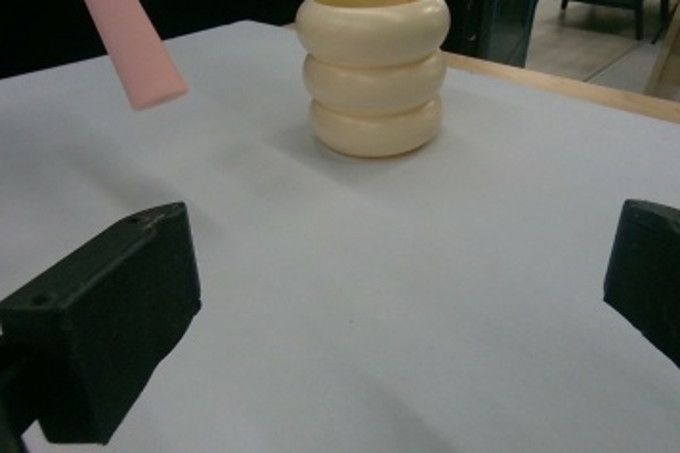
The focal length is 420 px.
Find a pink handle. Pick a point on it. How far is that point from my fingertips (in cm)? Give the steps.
Where the fingertips would meet: at (404, 247), depth ≈ 11.2 cm
Pink handle: at (151, 79), depth ≈ 21.0 cm
Ahead = object depth − fingertip depth = 21.0 − 11.2 = 9.8 cm
Right of the fingertips ≈ -12.1 cm
Down from the fingertips ≈ -8.0 cm
Distance = √(ahead² + right² + down²) = √(9.8² + (-12.1)² + (-8.0)²) = 17.5 cm
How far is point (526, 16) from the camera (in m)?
1.843
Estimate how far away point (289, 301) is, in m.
0.202
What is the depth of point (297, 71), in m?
0.455
